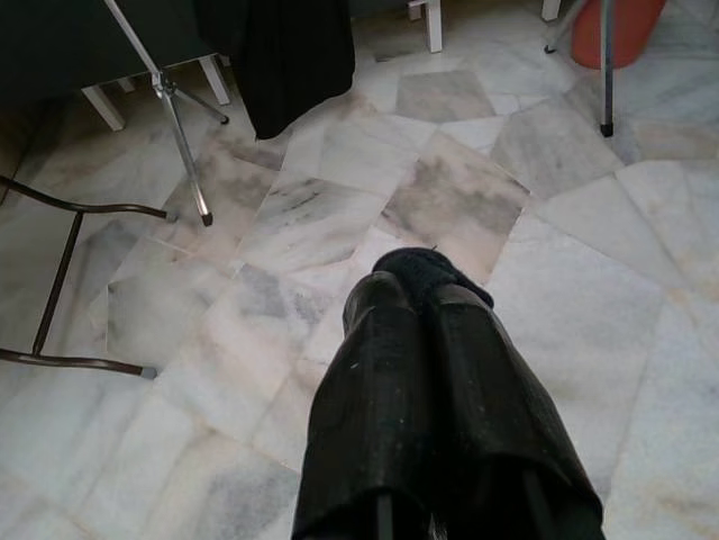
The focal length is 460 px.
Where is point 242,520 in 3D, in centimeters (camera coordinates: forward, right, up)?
(77.8, -20.5, -44.0)

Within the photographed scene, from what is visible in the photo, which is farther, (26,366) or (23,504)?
(26,366)

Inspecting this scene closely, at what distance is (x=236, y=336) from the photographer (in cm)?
96.5

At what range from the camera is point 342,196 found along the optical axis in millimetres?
1123

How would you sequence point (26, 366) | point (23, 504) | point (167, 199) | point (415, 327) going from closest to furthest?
1. point (415, 327)
2. point (23, 504)
3. point (26, 366)
4. point (167, 199)

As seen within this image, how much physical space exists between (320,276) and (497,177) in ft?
1.572

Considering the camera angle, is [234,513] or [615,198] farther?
[615,198]

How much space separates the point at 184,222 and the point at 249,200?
0.178m

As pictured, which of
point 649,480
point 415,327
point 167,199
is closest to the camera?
point 415,327

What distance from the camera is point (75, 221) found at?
1.073 m

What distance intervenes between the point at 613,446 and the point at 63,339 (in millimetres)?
1155

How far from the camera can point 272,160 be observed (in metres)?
1.237

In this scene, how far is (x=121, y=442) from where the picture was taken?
886 mm

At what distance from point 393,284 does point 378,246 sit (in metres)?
0.942

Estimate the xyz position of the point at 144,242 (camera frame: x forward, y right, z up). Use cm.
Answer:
(115.6, -55.5, 6.1)

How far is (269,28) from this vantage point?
0.971 m

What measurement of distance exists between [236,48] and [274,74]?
12.7cm

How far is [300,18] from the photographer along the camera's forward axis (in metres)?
1.031

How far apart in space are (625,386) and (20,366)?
1.265 meters

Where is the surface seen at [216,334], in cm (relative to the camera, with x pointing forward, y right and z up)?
(97.6, -31.2, -14.8)

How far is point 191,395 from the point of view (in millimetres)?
912

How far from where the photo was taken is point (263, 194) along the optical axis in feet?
3.851

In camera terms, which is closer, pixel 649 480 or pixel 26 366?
pixel 649 480
